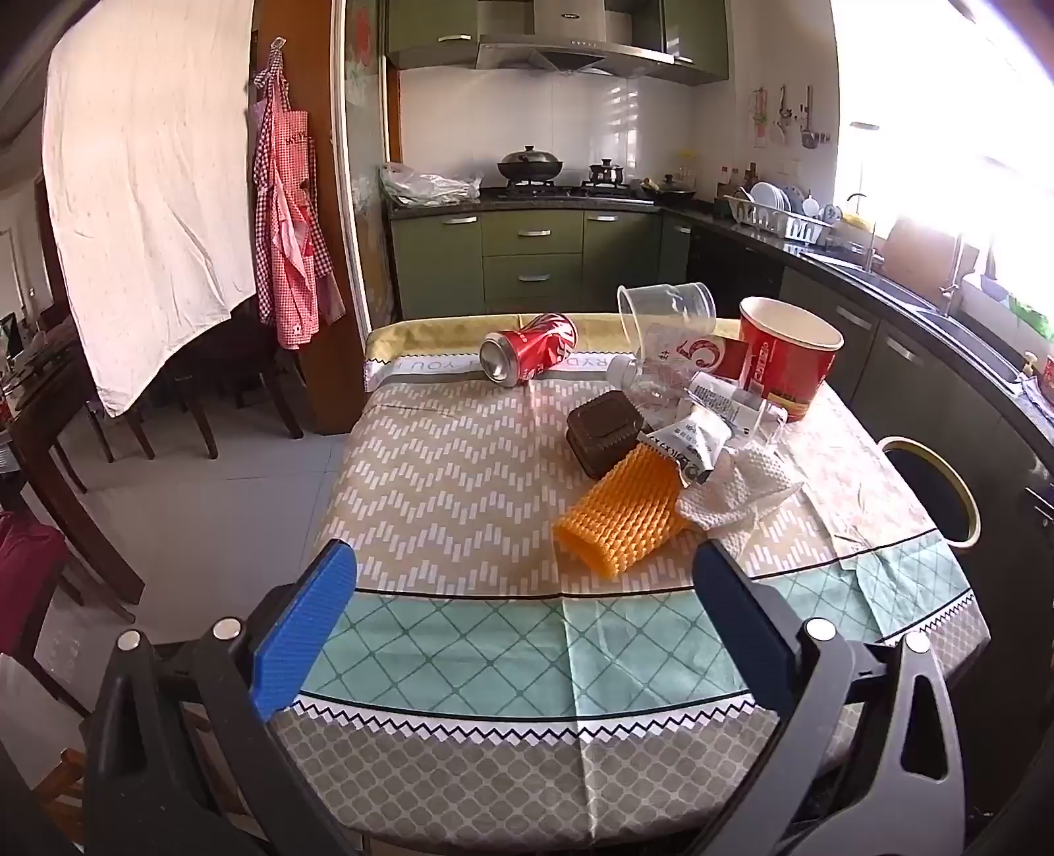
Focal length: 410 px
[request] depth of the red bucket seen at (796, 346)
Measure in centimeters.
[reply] about 32.3 cm
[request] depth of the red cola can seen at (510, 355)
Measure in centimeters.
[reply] about 40.6 cm
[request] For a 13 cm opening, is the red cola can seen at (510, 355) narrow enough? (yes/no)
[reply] yes
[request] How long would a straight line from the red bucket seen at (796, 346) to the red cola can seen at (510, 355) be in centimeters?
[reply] about 28.9 cm
